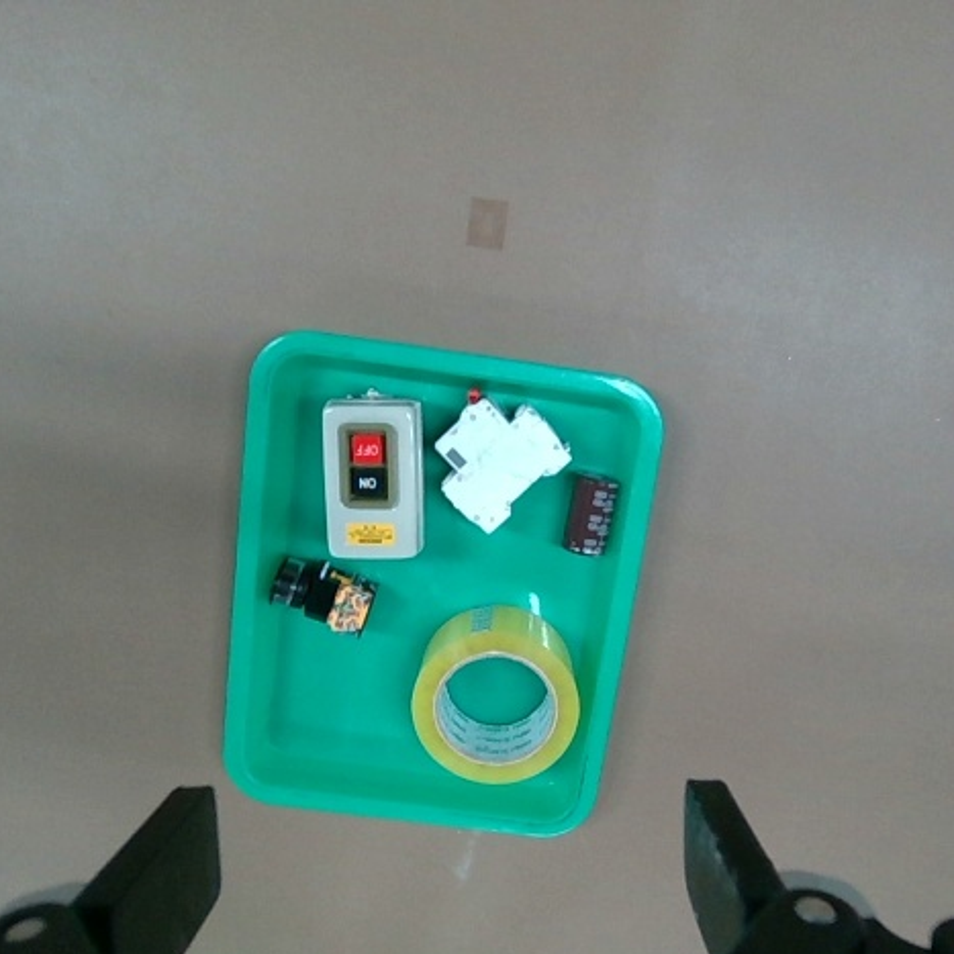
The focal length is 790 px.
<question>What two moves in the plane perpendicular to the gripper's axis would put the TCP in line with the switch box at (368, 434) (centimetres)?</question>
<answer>The sideways and vertical offset from the gripper's axis to the switch box at (368, 434) is 7.2 cm to the left and 7.4 cm up.</answer>
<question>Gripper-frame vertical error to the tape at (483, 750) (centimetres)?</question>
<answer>In the gripper's own frame, the vertical correction needed to align with the tape at (483, 750) is 14.2 cm down.</answer>
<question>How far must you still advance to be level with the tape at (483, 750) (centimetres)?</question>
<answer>Along the gripper's pointing direction, the tape at (483, 750) lies ahead of the fingertips by 36.6 cm.</answer>
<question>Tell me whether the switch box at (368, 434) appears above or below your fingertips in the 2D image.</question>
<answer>In the 2D image, the switch box at (368, 434) is above the fingertips.</answer>
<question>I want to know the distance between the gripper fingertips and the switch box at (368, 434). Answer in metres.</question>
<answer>The distance separating the switch box at (368, 434) from the fingertips is 0.336 m.</answer>
